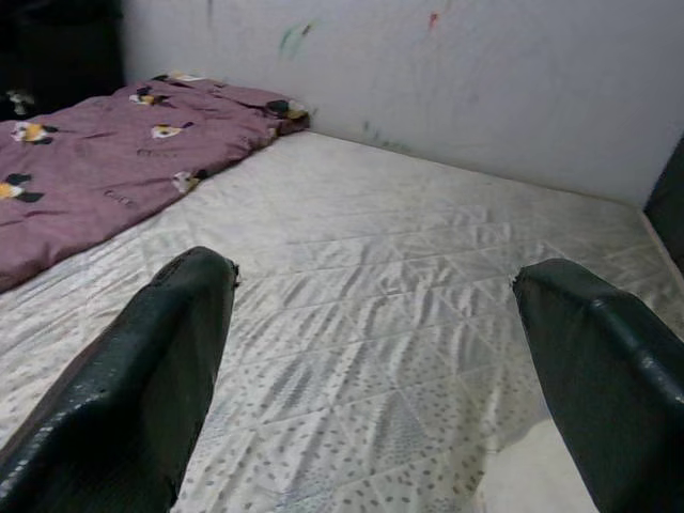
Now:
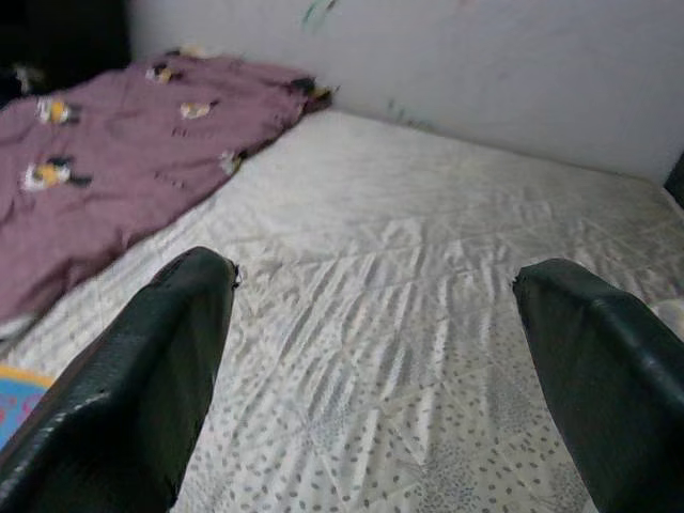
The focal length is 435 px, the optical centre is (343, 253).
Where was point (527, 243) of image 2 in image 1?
[475, 265]
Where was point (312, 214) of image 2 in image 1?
[254, 232]
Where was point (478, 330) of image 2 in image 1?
[393, 354]
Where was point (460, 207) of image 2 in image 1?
[412, 228]
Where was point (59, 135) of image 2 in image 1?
[27, 154]
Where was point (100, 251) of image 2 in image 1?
[23, 266]
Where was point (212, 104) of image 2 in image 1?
[185, 126]
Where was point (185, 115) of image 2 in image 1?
[155, 136]
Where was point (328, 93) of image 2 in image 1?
[306, 115]
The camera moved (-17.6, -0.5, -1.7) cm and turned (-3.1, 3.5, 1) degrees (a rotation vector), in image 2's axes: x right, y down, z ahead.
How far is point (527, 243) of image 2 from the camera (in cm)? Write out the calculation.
Same point in image 1: (475, 265)
Lens distortion: small
Without the rotation = (475, 265) rotated by (3.1, -3.5, -1) degrees = (446, 239)
Parallax in x = 446 - 527 = -81 px
Pixels from centre = 446 - 343 = 103 px
Depth = (focal length * move right - pixels from centre * move ahead) / parallax = (435 * (-17.6) - 103 * (-1.7)) / (-81) = (-7656 - (-175.1)) / (-81) = -7480.9 / (-81) = 92.4 cm
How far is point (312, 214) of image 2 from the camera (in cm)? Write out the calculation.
Same point in image 1: (254, 232)
Lens distortion: small
Without the rotation = (254, 232) rotated by (3.1, -3.5, -1) degrees = (225, 210)
Parallax in x = 225 - 312 = -87 px
Pixels from centre = 225 - 343 = -118 px
Depth = (focal length * move right - pixels from centre * move ahead) / parallax = (435 * (-17.6) - (-118) * (-1.7)) / (-87) = (-7656 - 200.6) / (-87) = -7856.6 / (-87) = 90.3 cm
